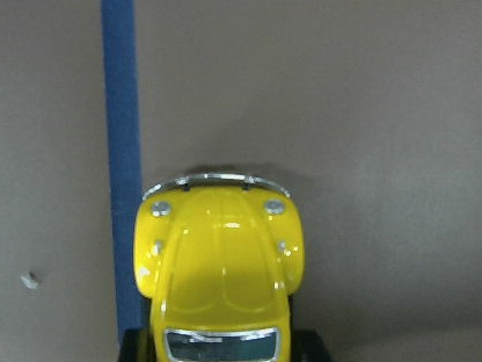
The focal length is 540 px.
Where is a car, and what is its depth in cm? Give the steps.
Pixel: (217, 236)
Opposite edges: (150, 309), (290, 309)
Size in the image = 290 − 150 = 140 px
Physical size ≈ 3.6 cm
Depth = focal length × physical size / size in the image = 540 × 3.6 / 140 = 13.9 cm
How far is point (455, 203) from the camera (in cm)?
16.7
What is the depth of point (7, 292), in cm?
17.2
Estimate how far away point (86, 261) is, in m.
0.171
